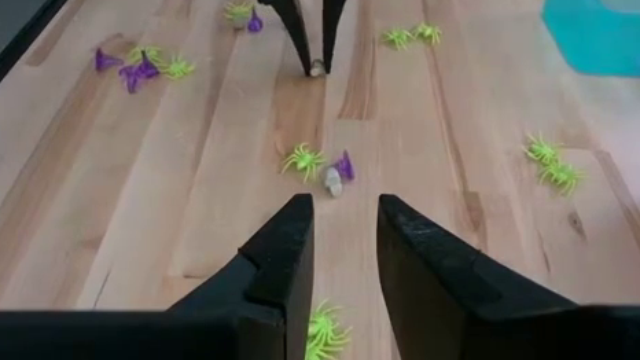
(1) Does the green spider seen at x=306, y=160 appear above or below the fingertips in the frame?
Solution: above
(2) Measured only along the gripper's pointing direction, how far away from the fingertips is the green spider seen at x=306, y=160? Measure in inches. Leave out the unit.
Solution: 8.0
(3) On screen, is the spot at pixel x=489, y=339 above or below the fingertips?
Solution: below
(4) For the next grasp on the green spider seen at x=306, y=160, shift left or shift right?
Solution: left
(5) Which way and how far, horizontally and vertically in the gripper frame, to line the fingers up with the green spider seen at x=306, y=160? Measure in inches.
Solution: 0.6 to the left; 2.7 down
